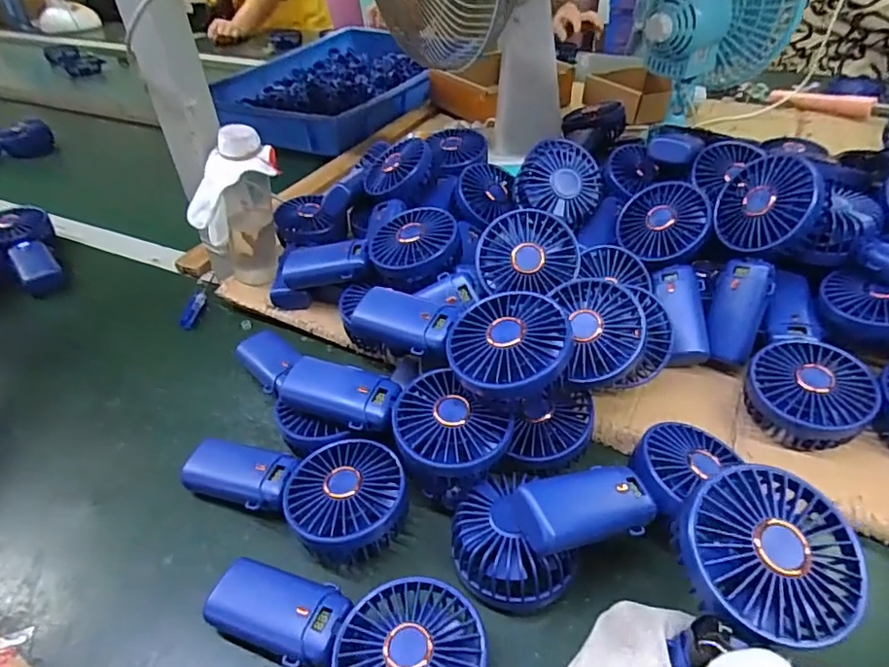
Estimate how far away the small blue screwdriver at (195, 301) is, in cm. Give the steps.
Opposite edges: (213, 271), (183, 329)
True span parallel to the image plane ≈ 7.6 cm
Apparent span = √((213 − 183)² + (329 − 271)²) = 65 px
Focal length ≈ 560 px
Depth = focal length × true span ÷ apparent span = 560 × 7.6 ÷ 65 = 65.5 cm
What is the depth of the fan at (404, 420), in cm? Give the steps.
Opposite edges: (302, 357), (504, 455)
True span parallel to the image plane ≈ 17.5 cm
Apparent span = √((504 − 302)² + (455 − 357)²) = 225 px
Depth = focal length × true span ÷ apparent span = 560 × 17.5 ÷ 225 = 43.6 cm
